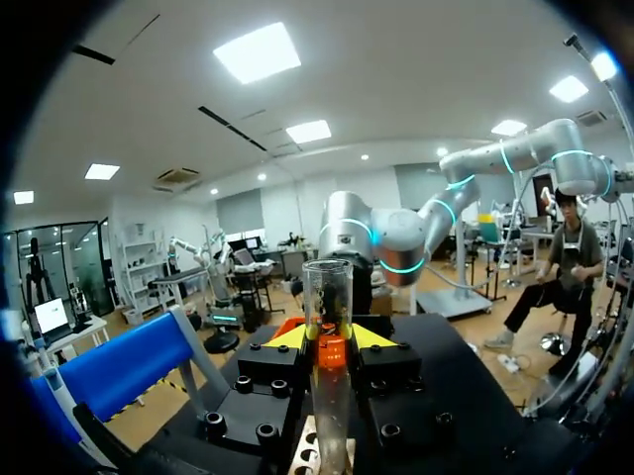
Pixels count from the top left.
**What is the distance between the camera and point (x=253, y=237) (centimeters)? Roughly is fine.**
Around 553 centimeters.

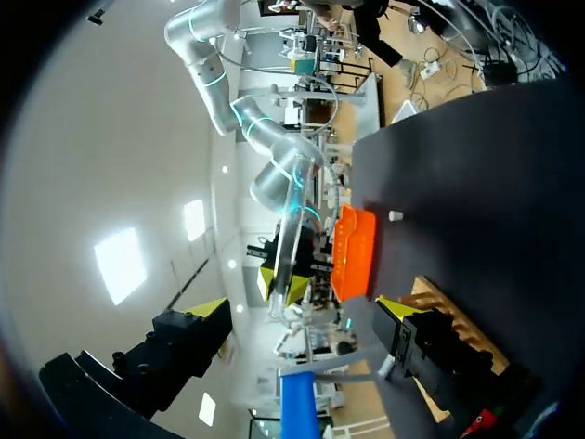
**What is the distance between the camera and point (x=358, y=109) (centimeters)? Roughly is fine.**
Around 223 centimeters.

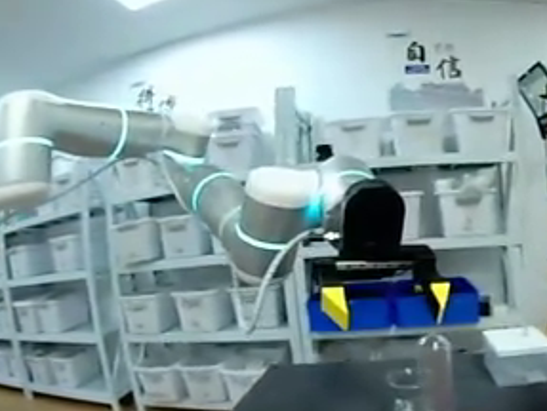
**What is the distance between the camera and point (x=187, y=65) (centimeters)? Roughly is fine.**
Around 292 centimeters.

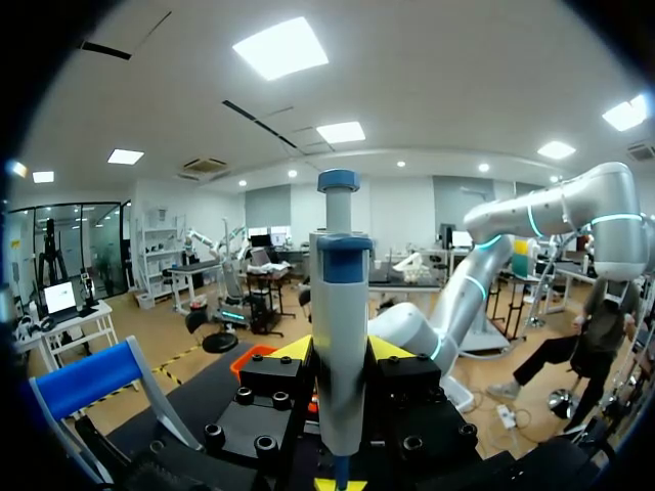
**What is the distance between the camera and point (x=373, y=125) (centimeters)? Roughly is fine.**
Around 257 centimeters.

